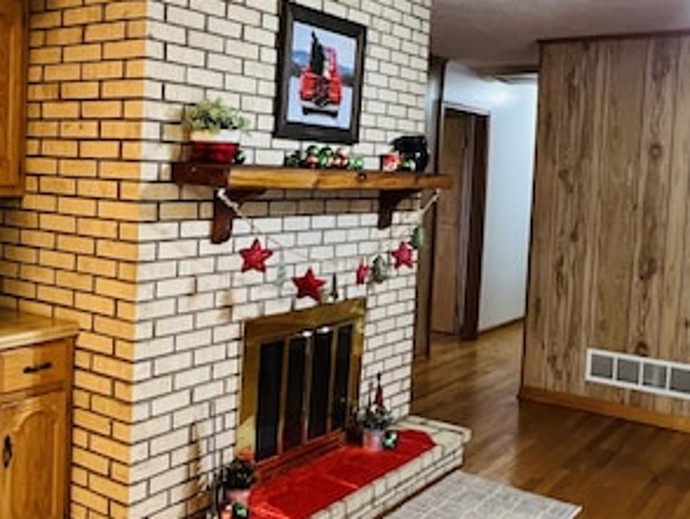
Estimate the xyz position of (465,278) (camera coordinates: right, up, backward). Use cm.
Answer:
(104, -15, -769)

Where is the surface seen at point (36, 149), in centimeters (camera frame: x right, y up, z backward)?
(-120, 43, -303)

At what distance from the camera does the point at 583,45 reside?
564 centimetres

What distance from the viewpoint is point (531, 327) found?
19.5 ft

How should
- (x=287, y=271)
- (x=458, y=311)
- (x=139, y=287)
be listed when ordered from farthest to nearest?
(x=458, y=311), (x=287, y=271), (x=139, y=287)

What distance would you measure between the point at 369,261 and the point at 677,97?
2.45 metres

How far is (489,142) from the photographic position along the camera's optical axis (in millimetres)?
7540

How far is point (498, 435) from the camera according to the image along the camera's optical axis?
5130 mm

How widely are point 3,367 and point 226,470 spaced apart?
0.98m

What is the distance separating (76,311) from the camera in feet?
9.76

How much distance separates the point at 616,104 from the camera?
557cm

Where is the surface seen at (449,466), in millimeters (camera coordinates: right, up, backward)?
(500, -1038, -4384)

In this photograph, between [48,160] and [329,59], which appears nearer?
[48,160]

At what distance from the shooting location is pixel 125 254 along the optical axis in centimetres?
281

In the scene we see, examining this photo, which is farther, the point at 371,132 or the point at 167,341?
the point at 371,132

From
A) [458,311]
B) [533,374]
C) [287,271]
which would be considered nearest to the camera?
[287,271]

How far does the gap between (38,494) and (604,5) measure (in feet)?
12.3

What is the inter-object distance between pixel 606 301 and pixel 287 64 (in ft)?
10.3

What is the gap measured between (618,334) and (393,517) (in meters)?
2.51

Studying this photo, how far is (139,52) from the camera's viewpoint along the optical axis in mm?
2737

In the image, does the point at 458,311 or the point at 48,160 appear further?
the point at 458,311

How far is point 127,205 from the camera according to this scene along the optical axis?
9.15ft

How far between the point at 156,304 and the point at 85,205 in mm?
449
